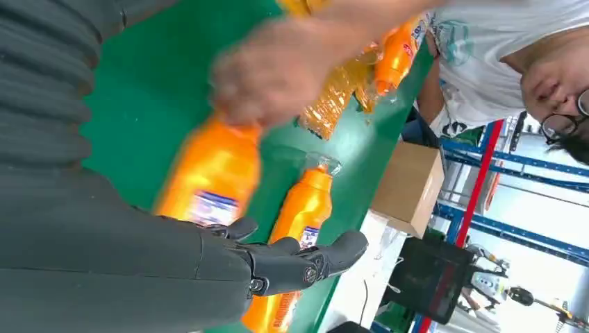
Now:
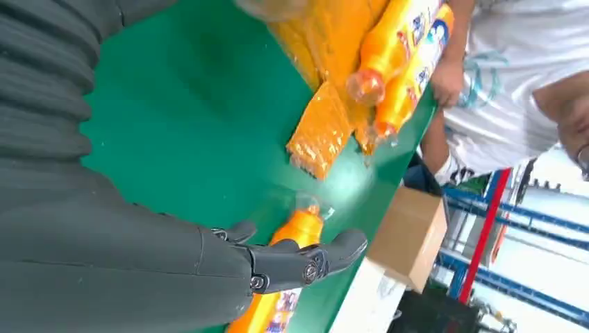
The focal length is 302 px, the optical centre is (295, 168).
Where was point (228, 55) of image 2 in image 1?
[237, 25]
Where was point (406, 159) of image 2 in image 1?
[404, 115]
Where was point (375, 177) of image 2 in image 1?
[375, 133]
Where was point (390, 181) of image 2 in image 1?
[389, 137]
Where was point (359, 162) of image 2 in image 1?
[360, 120]
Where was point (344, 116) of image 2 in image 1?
[345, 76]
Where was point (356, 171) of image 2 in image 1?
[358, 129]
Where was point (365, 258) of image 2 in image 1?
[369, 210]
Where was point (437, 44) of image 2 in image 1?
out of view
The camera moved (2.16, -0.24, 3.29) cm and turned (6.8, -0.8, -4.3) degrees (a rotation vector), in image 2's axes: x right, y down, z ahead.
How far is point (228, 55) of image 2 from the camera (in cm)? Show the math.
Match in image 1: (237, 25)
Lens distortion: small
Corrected for the turn = (237, 25) rotated by (-6.8, 0.8, 4.3) degrees = (253, 63)
Parallax in x = 253 − 228 = 25 px
Pixels from centre = 253 − 295 = -42 px
Depth = (focal length × move right − pixels from centre × move ahead) ÷ parallax = (302 × 2.16 − (-42) × 3.29) ÷ 25 = (652.32 − (-138.18)) ÷ 25 = 790.5 ÷ 25 = 31.6 cm
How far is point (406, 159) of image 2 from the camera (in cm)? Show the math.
Match in image 1: (404, 115)
Lens distortion: small
Corrected for the turn = (404, 115) rotated by (-6.8, 0.8, 4.3) degrees = (410, 160)
Parallax in x = 410 − 406 = 4 px, too small to triangulate
Depth ≈ 77.6 cm
